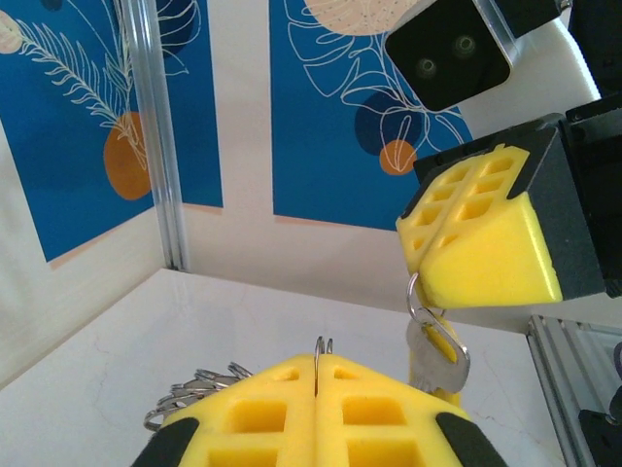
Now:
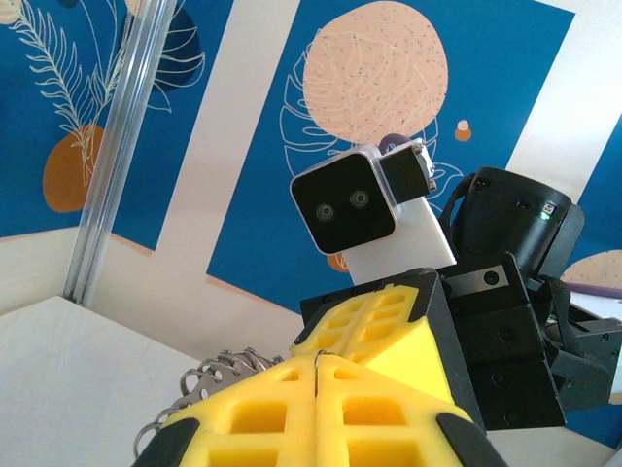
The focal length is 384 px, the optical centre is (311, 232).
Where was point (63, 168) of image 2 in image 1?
[120, 161]
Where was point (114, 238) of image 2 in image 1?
[186, 207]
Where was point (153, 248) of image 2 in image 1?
[221, 206]
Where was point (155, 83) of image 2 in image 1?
[164, 48]
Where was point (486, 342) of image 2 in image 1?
moved
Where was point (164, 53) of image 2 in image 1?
[159, 14]
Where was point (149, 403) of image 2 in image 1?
[257, 337]
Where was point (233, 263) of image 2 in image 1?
[295, 197]
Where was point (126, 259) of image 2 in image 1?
[203, 221]
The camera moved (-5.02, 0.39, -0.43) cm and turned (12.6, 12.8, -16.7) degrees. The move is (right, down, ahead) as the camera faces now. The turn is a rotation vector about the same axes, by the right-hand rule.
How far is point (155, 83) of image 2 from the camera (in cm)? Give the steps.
In image 1: (164, 48)
Lens distortion: small
Corrected for the turn = (164, 48) rotated by (-12.6, -12.8, 16.7) degrees = (126, 84)
Disparity in x = 126 - 155 = -29 px
Pixels from centre = 126 - 311 = -185 px
Depth = (focal length * move right - pixels from centre * move ahead) / disparity = (384 * (-5.02) - (-185) * (-0.43)) / (-29) = (-1927.68 - 79.55) / (-29) = -2007.23 / (-29) = 69.2 cm
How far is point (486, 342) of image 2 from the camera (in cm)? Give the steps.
In image 1: it moved, so can't triangulate
Estimated depth ≈ 15.3 cm
